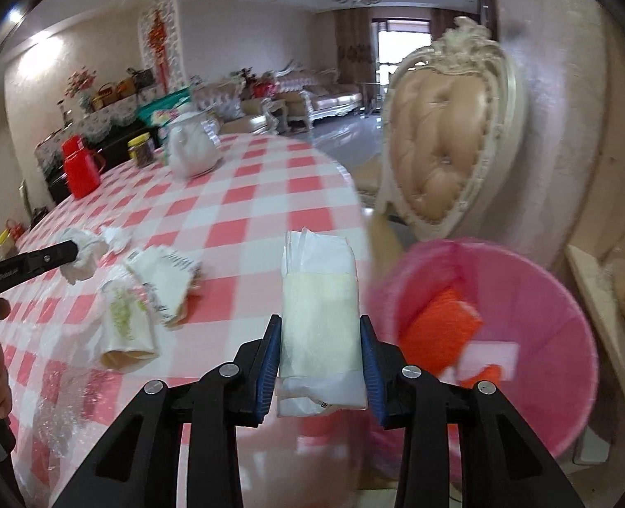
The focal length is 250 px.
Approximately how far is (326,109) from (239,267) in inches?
168.23

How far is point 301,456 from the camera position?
126mm

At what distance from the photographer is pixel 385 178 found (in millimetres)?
768

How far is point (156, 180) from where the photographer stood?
0.551m

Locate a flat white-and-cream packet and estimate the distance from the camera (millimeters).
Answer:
[319,314], 110 millimeters

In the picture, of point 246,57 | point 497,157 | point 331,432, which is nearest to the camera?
point 331,432

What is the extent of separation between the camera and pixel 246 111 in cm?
282.0

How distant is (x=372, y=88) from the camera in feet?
14.592

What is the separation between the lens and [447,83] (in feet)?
1.278

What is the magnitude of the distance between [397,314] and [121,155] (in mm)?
2731

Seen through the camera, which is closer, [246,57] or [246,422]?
[246,422]

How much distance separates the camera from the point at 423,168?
0.496 m

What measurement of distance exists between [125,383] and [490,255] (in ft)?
1.304

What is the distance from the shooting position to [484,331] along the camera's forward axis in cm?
28.9

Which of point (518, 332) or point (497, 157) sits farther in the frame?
point (497, 157)

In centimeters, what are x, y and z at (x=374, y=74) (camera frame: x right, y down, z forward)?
(126.4, -379.5, 424.8)

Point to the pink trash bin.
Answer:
[564,318]

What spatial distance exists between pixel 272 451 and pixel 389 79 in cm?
88.8

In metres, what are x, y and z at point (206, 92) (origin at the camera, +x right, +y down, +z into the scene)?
(-1.408, -2.133, 2.628)
